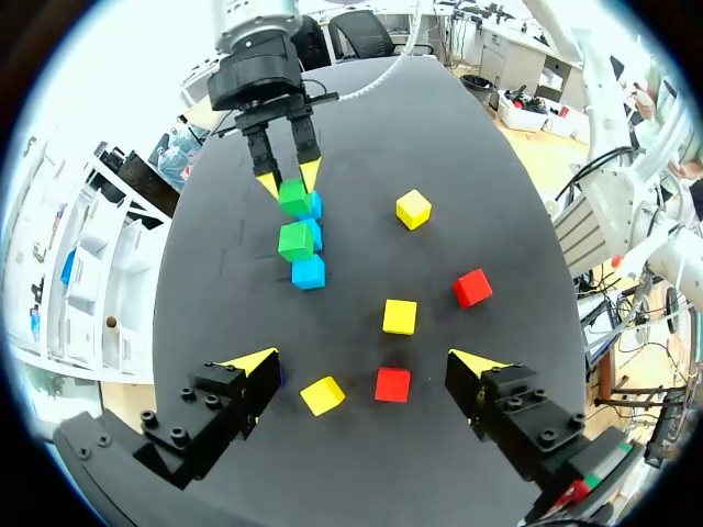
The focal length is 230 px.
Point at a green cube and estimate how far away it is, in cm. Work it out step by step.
Position in the image: (297, 240)
Edges: (296, 223), (296, 260)
Size in pixels = 260 - 223 = 37 px
True size ~ 3.9 cm
Distance = focal length * true size / size in pixels = 230 * 3.9 / 37 = 24.2 cm
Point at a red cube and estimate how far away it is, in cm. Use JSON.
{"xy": [472, 288], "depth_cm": 21.3}
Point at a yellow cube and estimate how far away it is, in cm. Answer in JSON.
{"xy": [413, 209], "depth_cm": 25.1}
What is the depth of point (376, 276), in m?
0.26
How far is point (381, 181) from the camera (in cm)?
30.9
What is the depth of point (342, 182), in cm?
31.8
